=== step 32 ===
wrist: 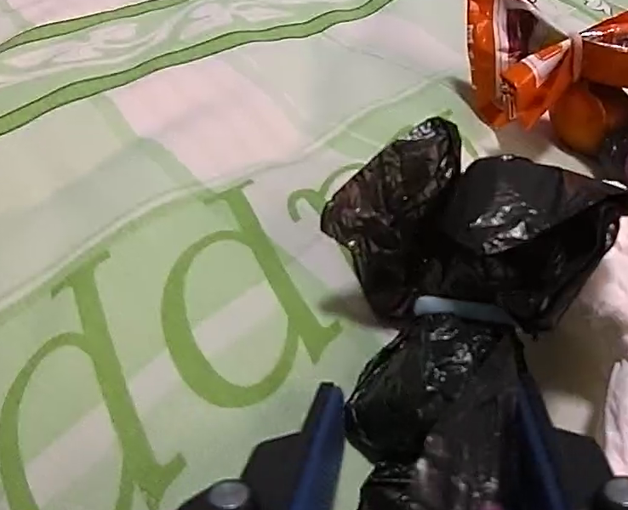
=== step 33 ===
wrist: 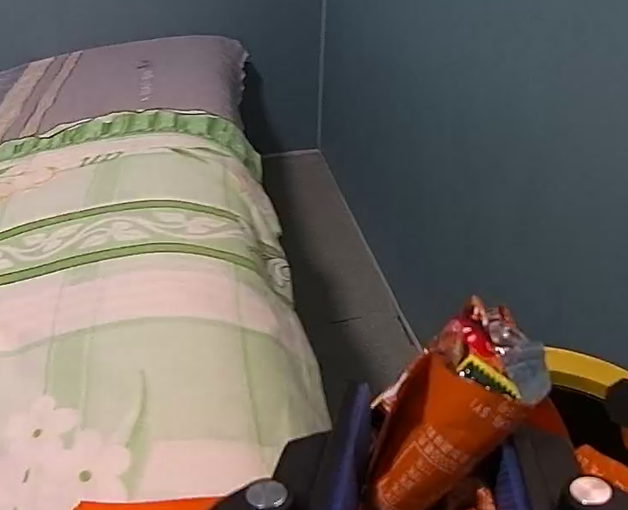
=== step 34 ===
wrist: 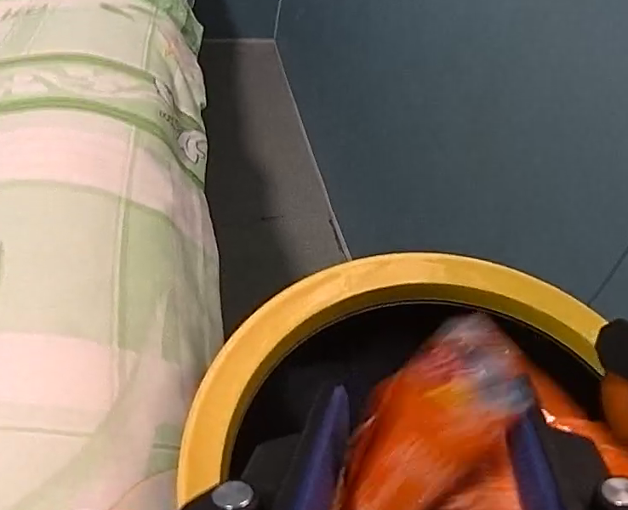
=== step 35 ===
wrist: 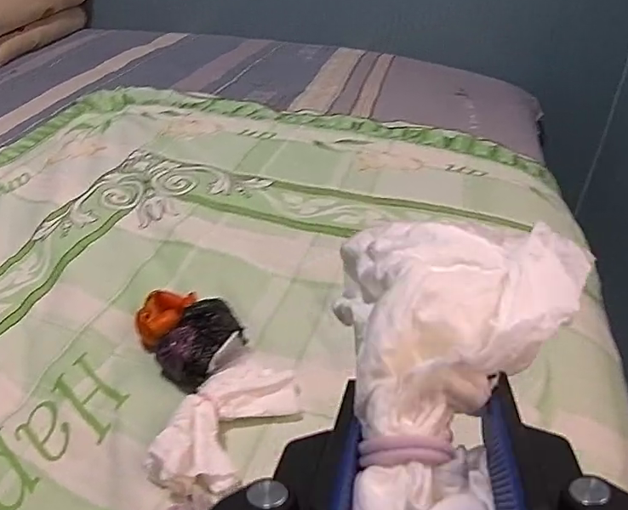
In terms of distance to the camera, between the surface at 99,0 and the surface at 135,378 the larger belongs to the surface at 99,0.
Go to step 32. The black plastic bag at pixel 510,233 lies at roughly 0.108 m from the camera.
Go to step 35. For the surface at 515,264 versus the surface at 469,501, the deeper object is the surface at 515,264.
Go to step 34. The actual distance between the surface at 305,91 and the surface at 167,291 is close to 1.089 m.
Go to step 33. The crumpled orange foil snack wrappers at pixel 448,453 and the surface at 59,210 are 0.601 m apart.
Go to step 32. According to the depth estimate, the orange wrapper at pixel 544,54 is 0.207 m from the camera.
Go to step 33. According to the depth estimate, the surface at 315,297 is 1.249 m from the camera.
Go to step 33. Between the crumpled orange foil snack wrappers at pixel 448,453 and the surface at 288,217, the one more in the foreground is the crumpled orange foil snack wrappers at pixel 448,453.
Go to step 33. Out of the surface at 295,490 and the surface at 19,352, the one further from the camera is the surface at 19,352.
